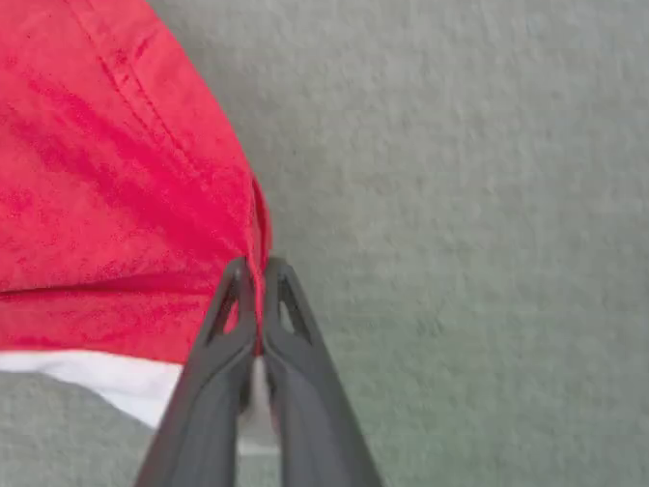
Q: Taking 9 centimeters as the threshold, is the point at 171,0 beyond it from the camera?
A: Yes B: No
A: A
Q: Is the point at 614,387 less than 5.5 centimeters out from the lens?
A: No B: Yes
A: A
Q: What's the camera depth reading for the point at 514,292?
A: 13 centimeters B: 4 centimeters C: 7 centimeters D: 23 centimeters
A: A
